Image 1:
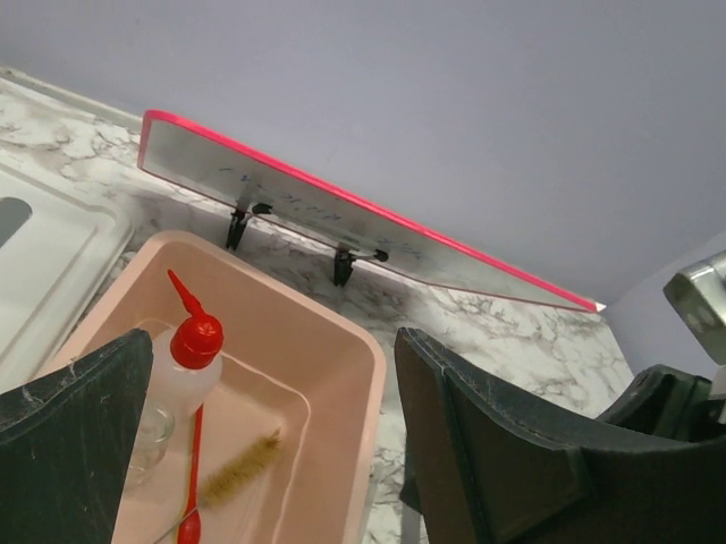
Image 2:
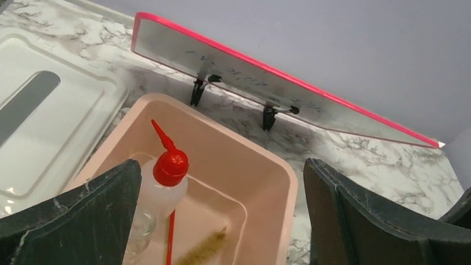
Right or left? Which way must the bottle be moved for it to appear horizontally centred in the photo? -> right
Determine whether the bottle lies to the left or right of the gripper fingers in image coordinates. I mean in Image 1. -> left
